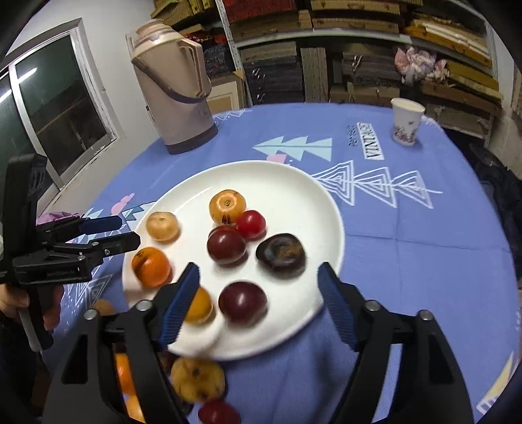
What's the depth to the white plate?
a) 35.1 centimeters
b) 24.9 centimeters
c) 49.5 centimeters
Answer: b)
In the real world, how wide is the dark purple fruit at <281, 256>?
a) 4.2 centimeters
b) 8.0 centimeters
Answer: a)
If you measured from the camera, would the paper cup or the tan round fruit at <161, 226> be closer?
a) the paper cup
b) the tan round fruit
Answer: b)
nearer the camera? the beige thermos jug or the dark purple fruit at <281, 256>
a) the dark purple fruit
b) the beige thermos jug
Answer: a)
